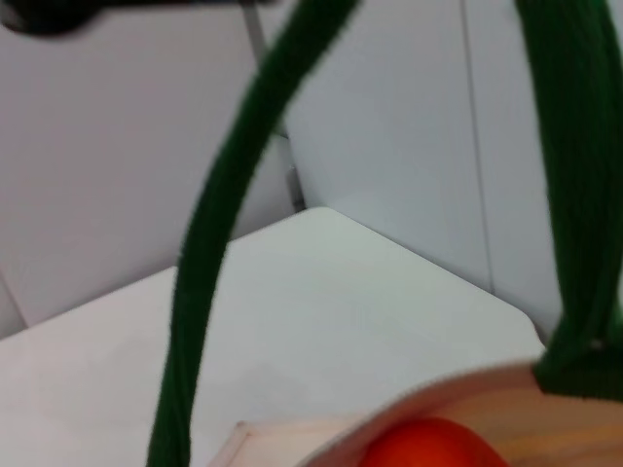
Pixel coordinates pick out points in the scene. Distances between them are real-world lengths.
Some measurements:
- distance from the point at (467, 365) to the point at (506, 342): 39 mm.
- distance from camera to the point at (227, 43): 732 mm.
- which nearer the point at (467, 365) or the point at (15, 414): The point at (467, 365).
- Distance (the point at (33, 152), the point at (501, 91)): 501 mm.
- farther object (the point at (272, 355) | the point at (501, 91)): The point at (272, 355).
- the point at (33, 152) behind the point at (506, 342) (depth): 189 mm.
